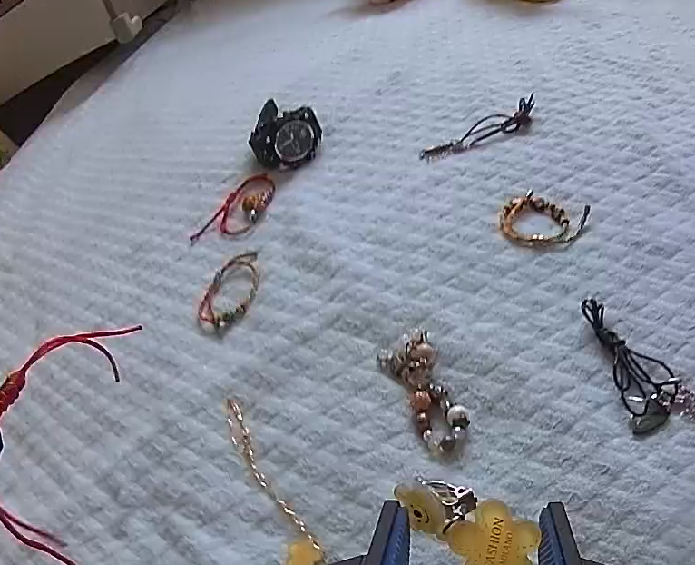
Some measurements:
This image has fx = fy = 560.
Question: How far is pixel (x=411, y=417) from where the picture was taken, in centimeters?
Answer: 30.3 cm

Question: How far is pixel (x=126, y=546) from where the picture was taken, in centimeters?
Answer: 30.0 cm

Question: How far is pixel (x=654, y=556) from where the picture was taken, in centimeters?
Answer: 20.6 cm

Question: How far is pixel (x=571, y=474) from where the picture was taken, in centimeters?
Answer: 24.8 cm

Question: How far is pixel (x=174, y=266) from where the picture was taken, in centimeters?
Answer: 47.4 cm

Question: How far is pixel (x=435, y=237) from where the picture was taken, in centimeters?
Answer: 39.4 cm

